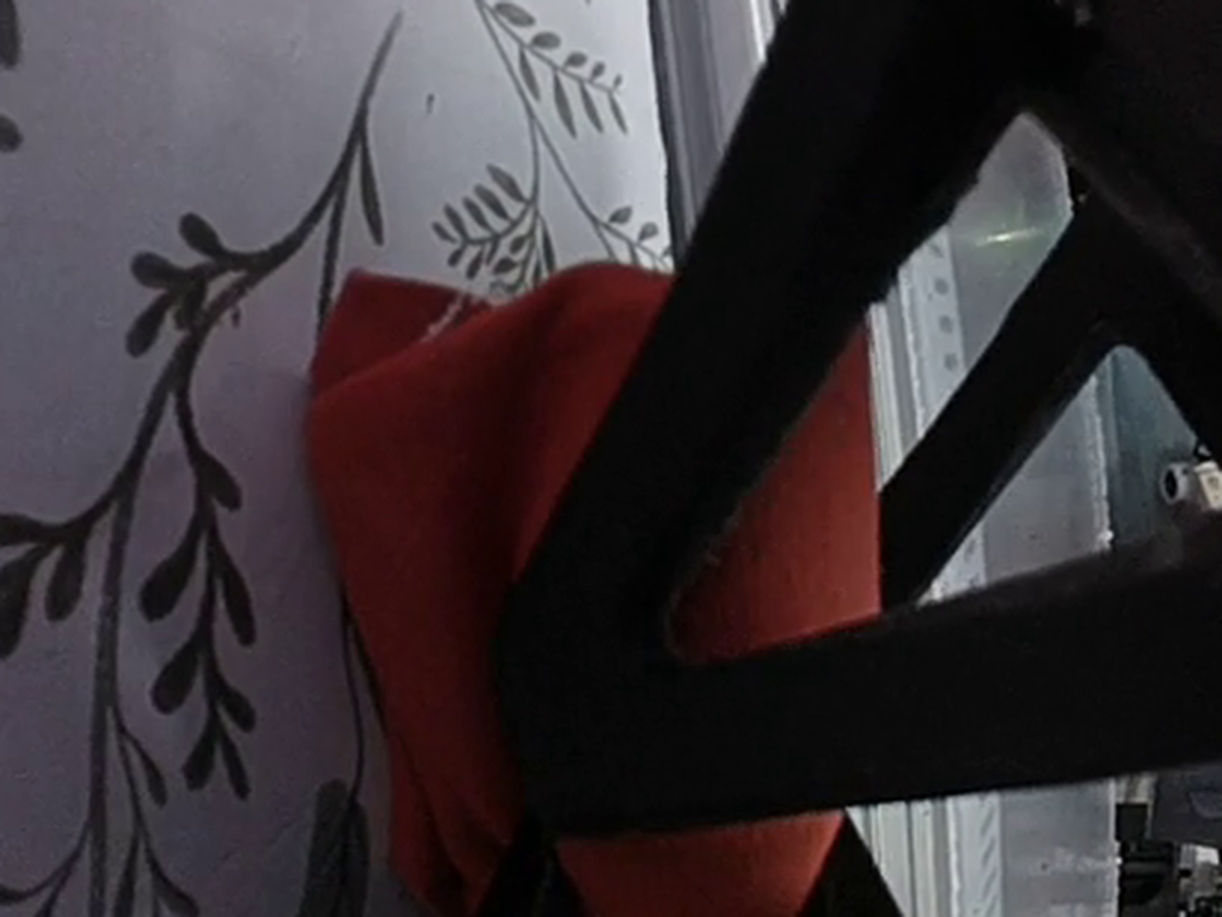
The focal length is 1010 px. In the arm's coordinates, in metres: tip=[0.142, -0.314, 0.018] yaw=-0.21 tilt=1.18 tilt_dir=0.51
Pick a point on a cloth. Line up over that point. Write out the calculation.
Cloth: pixel (458, 411)
Spot straight below the gripper: (514, 819)
Gap right in the picture ~ -0.027 m
Gap up in the picture ~ 0.042 m
Picture right, in the arm's axes = (cos(yaw), sin(yaw)) = (cos(-0.21), sin(-0.21)) = (0.978, -0.208)
Picture up, in the arm's axes = (-sin(yaw), cos(yaw)) = (0.208, 0.978)
Move = gap right * picture right + gap up * picture up = -0.027 * (0.978, -0.208) + 0.042 * (0.208, 0.978) = (-0.018, 0.047) m
Target = tip + move = (0.142, -0.314) + (-0.018, 0.047) = (0.124, -0.267) m
Distance to move = sqrt((-0.018)**2 + 0.047**2) = 0.050 m
Lined up already (within 0.02 m)? 0.050 >= 0.02, so no
